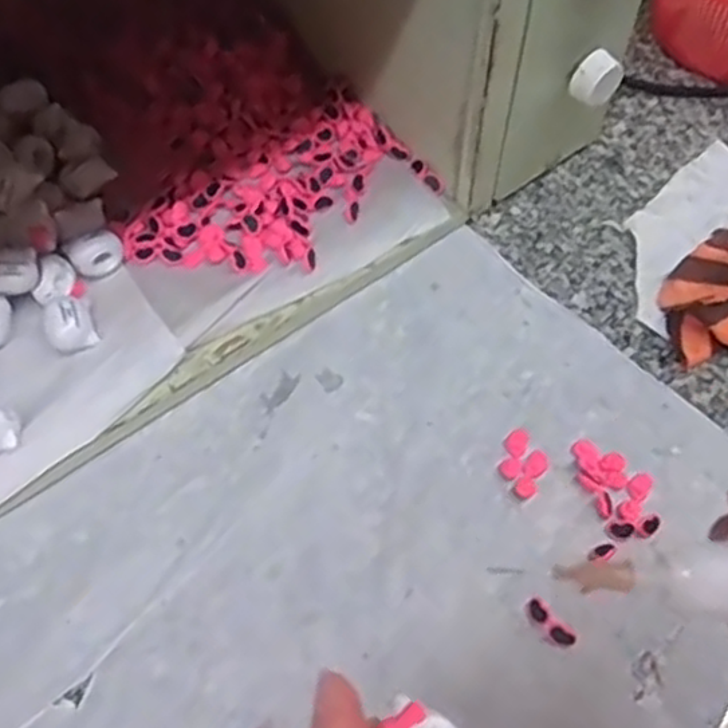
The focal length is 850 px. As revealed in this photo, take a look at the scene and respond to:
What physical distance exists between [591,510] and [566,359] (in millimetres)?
82

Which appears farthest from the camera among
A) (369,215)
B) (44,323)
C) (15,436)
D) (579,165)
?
(579,165)

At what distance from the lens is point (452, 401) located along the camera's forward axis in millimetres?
411

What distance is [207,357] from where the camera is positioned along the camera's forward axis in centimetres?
40.8

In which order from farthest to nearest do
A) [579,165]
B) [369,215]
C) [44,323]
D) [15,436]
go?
[579,165]
[369,215]
[44,323]
[15,436]

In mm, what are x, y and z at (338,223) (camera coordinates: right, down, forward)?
(-13, -73, 444)

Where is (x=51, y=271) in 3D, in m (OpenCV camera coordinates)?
(-0.148, -0.044, 0.406)

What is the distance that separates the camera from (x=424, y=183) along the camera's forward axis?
0.46 m

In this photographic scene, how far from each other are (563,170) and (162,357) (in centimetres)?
25.6

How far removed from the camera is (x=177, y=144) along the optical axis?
0.46 meters

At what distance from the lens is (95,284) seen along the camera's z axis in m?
0.42

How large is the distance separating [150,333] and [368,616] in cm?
16.3

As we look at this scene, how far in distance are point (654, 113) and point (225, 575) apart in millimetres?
376

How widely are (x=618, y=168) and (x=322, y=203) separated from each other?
0.18 metres

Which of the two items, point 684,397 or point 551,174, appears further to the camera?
point 551,174

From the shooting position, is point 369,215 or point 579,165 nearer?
point 369,215

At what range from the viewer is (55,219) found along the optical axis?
0.42 meters

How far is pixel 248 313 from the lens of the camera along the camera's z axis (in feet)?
1.37

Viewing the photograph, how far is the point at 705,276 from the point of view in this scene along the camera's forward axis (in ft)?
1.44

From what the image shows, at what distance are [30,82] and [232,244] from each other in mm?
153

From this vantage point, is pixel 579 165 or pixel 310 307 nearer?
pixel 310 307

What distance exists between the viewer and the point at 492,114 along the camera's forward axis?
0.41 meters

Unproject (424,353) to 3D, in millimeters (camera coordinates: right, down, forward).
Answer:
(30, -5, 426)
